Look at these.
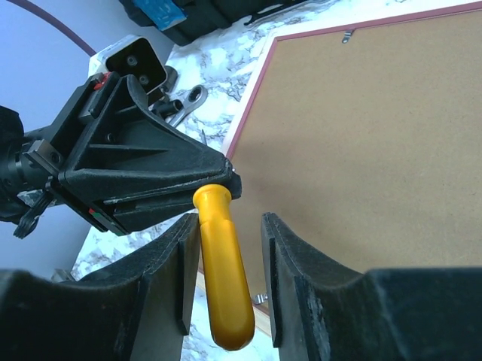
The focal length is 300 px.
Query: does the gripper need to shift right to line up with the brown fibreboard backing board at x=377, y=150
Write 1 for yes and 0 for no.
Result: 1
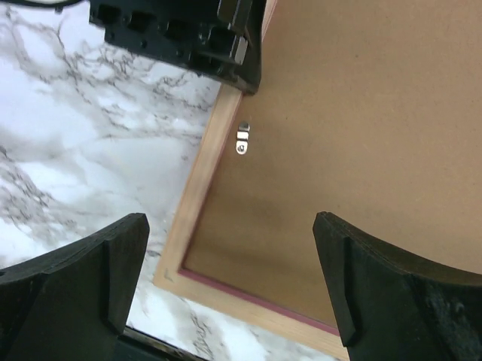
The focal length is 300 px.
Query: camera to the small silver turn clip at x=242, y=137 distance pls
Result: 8.4 inches
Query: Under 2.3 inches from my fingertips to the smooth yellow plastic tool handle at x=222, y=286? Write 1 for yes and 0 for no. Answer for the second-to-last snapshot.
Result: 1
